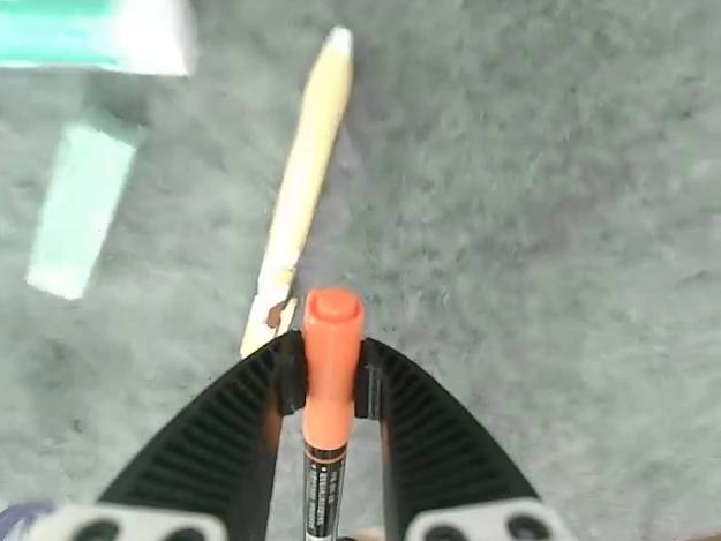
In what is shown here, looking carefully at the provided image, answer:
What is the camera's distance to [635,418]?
218 millimetres

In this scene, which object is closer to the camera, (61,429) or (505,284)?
(505,284)

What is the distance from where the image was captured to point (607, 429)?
0.729ft

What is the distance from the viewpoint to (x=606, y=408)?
0.710 feet

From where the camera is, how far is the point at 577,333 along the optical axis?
0.197 meters

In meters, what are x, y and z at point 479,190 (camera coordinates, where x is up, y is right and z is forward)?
(0.026, 0.038, 0.168)

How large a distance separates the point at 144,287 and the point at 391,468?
0.133 metres

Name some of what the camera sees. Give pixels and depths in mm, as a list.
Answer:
- green eraser [82, 207]: 163 mm
- glue stick [94, 34]: 135 mm
- orange-capped marker [332, 338]: 119 mm
- yellow pen [305, 188]: 167 mm

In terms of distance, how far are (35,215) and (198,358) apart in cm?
7.6

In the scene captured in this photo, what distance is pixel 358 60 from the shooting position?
14.7 cm

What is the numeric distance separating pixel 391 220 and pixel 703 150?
9.8cm

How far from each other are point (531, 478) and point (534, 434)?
0.029 meters

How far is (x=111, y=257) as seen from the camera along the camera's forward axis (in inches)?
7.26

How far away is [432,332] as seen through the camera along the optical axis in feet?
0.651

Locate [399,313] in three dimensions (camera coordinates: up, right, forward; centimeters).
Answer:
(-1.6, 1.5, 19.4)

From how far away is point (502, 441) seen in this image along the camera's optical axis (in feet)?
0.745

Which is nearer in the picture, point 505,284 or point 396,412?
point 396,412

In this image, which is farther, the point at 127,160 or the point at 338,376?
the point at 127,160
